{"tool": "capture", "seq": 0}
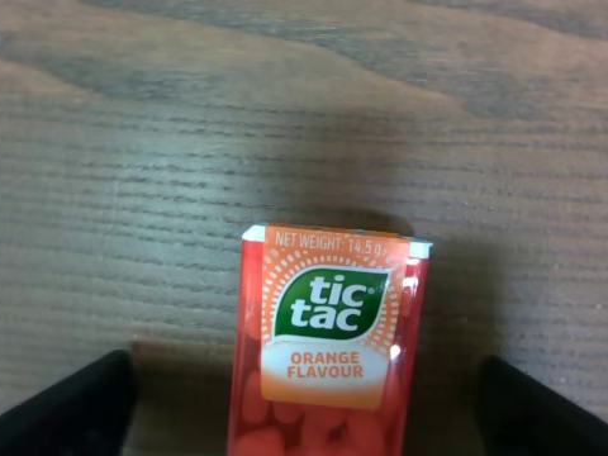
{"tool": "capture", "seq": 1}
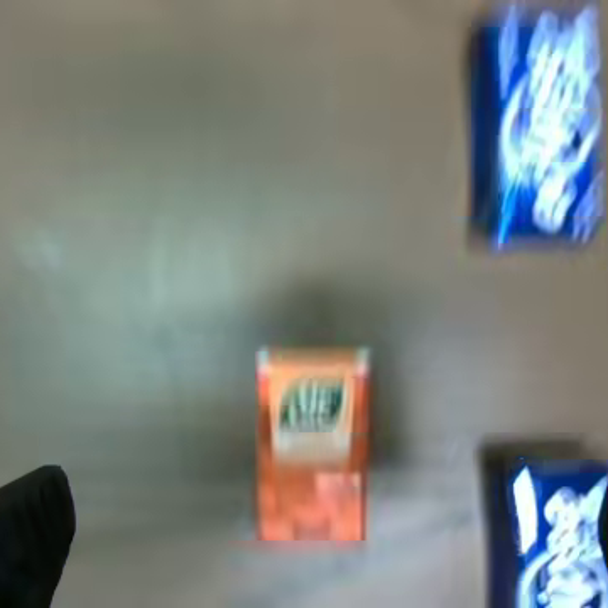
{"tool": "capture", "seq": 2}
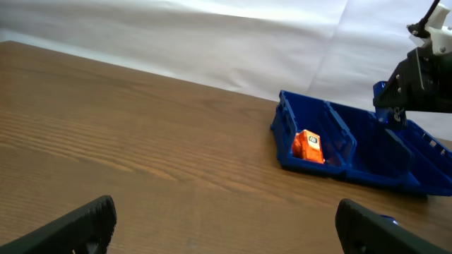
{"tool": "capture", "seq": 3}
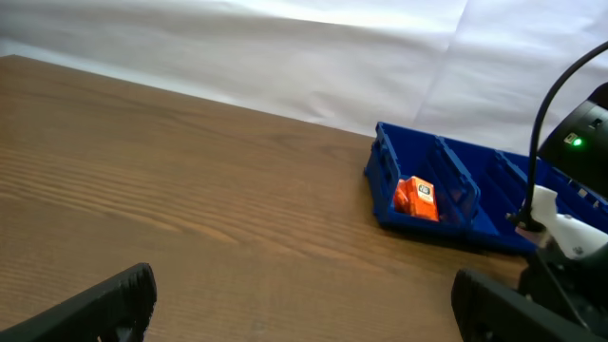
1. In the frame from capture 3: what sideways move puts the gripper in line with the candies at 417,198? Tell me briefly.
Best guess: 0.133m to the right.
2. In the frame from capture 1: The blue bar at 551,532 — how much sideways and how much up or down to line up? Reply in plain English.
0.079m to the right and 0.091m down to line up with the blue bar at 551,532.
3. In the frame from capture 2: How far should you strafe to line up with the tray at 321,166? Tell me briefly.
0.147m to the right, more or less.
